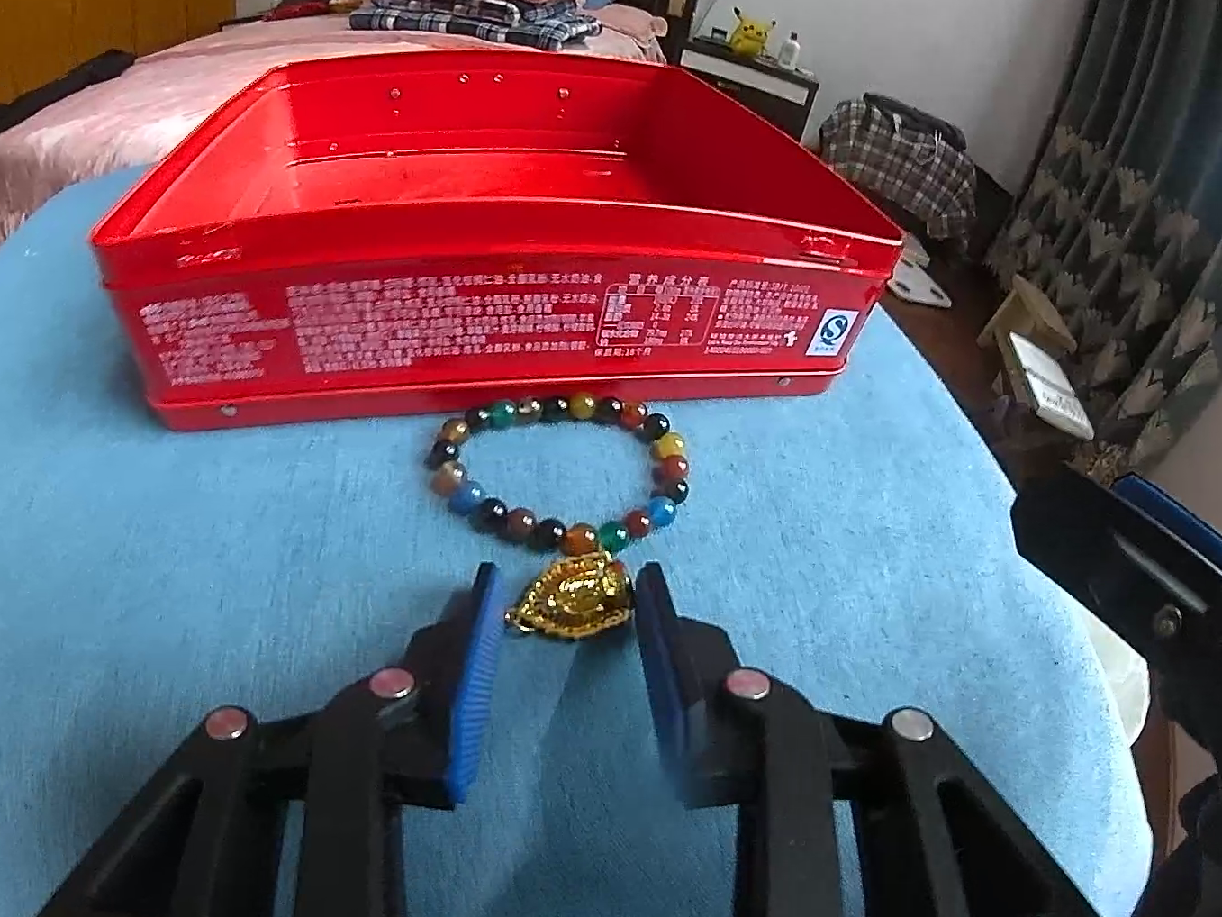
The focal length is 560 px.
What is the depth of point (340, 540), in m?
0.128
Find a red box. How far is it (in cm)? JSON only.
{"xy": [409, 232], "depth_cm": 11.3}
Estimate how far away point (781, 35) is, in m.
1.422
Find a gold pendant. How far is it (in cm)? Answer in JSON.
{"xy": [578, 598], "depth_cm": 12.1}
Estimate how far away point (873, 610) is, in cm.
13.4
